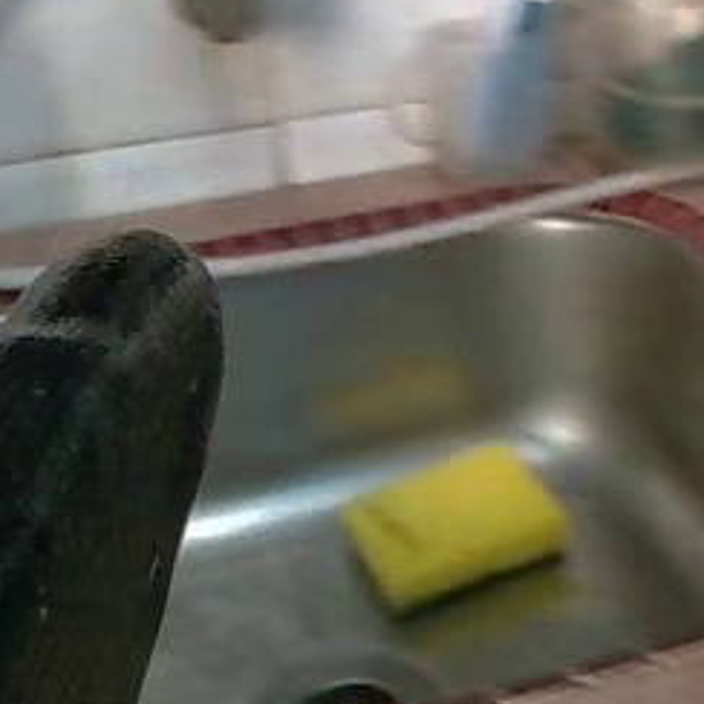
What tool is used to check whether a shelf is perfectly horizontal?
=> A spirit level
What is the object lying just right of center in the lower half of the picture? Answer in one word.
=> Sponge
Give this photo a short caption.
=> Yellow sponge in a metal sink
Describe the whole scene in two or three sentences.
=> A yellow sponge lies in a shiny metal sink, with part of a round drain showing at the bottom edge. A dark gripper finger reaches in from the left. Behind the sink are a pale wall and some blurry items on the counter.
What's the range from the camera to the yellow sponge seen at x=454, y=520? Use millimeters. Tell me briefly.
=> That's 557 millimetres.
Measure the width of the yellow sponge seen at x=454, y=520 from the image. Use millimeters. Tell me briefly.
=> Approximately 67 millimetres.
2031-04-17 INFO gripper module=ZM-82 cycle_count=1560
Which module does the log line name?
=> The log line names module ZM-82.
